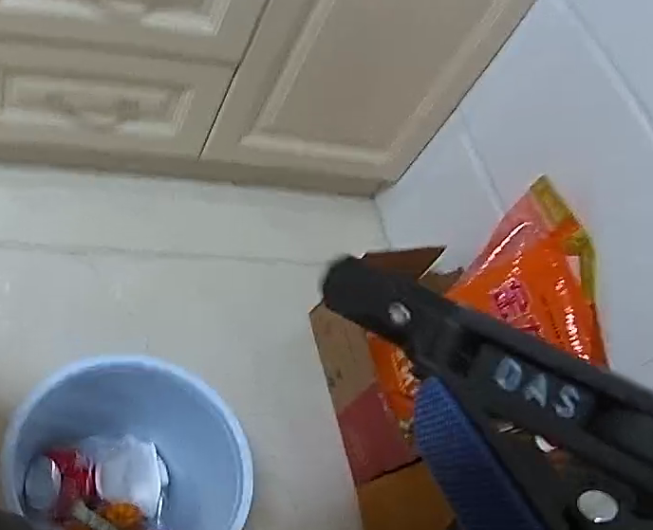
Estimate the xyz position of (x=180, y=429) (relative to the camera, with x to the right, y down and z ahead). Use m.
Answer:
(-0.166, 0.199, 0.664)

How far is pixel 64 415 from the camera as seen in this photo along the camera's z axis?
60.3cm

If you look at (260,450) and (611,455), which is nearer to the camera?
(611,455)

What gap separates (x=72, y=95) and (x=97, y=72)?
0.061m

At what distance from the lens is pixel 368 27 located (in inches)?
31.83

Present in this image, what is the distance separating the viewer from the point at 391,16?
799 mm

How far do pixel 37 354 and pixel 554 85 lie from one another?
86.7cm

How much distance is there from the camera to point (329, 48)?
82.9 cm

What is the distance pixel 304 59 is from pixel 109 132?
0.331 metres

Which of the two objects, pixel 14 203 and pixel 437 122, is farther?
pixel 437 122

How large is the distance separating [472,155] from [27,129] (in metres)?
0.745

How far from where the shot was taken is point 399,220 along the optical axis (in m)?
1.179

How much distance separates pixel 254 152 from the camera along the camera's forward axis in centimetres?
100.6

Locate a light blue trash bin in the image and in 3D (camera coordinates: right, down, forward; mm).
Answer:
(39, 420), at (-291, 170, 543)

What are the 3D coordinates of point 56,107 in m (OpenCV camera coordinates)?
(-0.402, -0.239, 0.791)

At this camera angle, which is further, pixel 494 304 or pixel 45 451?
pixel 494 304

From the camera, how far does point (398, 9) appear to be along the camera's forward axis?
0.789 metres

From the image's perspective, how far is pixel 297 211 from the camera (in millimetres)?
1150
